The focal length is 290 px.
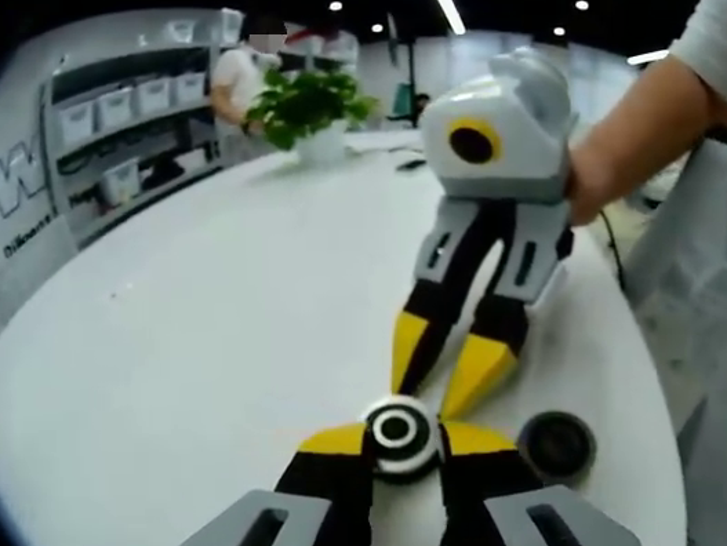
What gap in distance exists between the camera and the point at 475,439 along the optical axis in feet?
0.272

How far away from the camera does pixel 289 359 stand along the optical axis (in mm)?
186

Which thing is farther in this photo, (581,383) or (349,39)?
(349,39)

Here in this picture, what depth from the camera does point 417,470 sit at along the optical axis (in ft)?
0.350

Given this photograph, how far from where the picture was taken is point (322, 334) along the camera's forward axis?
20.4 centimetres

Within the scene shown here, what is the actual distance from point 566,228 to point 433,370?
0.111 m

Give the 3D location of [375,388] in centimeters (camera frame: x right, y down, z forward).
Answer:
(0.6, 6.6, 15.9)

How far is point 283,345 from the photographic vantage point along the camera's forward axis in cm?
19.8

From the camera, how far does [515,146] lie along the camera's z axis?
0.116m

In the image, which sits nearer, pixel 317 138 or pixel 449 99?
pixel 449 99

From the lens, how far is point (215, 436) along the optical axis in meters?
0.136

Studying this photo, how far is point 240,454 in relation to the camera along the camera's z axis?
0.127 metres

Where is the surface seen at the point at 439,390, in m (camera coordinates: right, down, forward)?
(0.042, 0.067, 0.152)

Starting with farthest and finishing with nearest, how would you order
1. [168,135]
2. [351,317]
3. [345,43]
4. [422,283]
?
[345,43] → [168,135] → [351,317] → [422,283]

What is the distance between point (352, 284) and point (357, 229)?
12.1 cm

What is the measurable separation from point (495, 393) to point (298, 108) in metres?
0.752

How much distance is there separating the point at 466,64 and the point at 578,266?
15.982 ft
